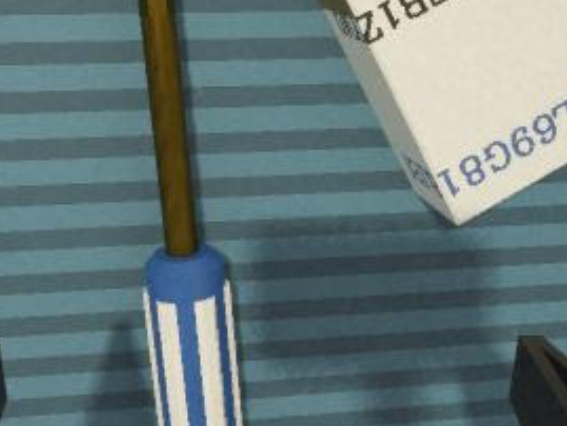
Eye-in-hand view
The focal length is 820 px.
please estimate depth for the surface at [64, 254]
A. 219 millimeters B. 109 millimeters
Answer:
A.
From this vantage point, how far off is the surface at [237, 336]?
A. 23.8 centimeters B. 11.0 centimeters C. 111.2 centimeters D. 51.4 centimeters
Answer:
A.
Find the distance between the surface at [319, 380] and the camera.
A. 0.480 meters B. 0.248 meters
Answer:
B.
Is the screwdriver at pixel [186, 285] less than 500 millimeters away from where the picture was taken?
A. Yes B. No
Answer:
A.
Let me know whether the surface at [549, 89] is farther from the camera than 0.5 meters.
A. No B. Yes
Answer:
A.
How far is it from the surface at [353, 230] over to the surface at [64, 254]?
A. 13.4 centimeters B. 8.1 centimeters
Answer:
B.
